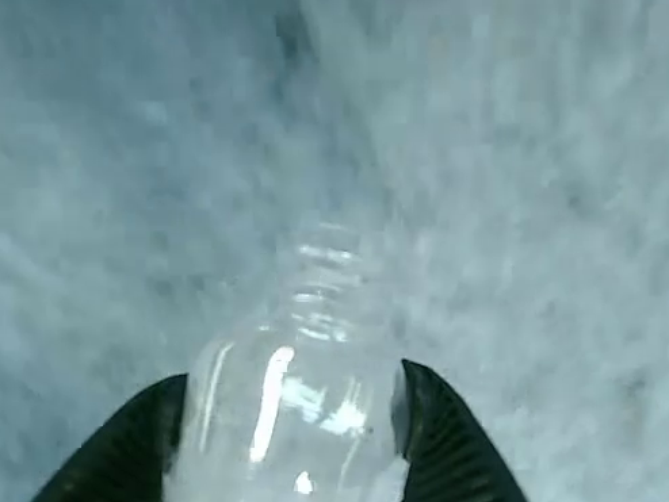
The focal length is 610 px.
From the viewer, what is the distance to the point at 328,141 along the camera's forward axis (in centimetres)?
14.7

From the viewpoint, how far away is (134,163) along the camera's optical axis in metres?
0.148

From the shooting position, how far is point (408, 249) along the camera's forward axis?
0.158 metres

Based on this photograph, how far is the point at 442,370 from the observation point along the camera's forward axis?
0.172 m

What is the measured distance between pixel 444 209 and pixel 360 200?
21 mm

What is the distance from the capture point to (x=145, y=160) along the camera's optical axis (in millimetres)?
148

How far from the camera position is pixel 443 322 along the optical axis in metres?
0.166

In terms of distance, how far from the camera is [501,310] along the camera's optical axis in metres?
0.165

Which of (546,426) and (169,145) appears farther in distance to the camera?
(546,426)

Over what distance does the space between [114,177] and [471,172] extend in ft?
0.287

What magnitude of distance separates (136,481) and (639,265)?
0.436 feet

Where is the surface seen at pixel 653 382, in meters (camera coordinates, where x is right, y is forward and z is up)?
(0.089, 0.174, -0.037)

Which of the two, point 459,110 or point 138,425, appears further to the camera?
point 459,110

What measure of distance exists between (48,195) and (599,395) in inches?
6.23

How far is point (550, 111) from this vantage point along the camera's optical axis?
0.146 meters

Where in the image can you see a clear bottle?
(286, 464)

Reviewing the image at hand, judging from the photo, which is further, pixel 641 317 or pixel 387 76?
pixel 641 317

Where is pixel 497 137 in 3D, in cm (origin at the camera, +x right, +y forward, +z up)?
(3.9, 14.8, 2.7)
